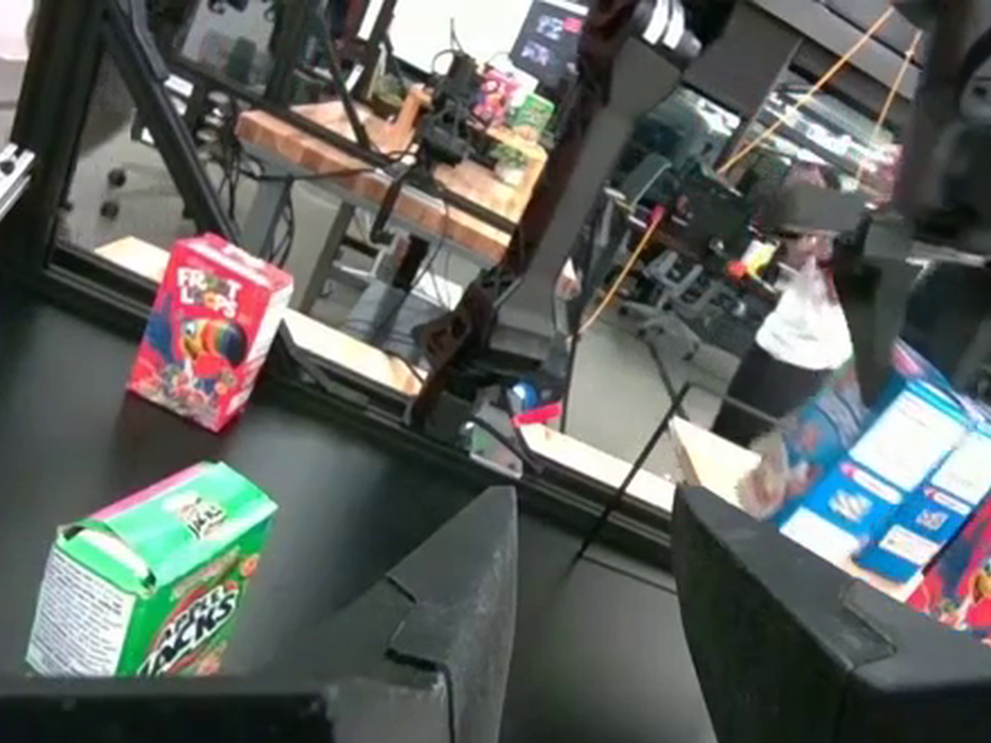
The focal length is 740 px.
### The green cereal box at (152, 564) or the blue cereal box at (922, 527): which one is farther away from the camera?
the blue cereal box

### So how far away from us is the red box at (221, 302) in this picture? Measure in millimeters.
~495 mm

### Would a ruler show the red box at (221, 302) as wider than 200 mm?
no

### how long is the red box at (221, 302)
Measure in millimeters.
~124 mm

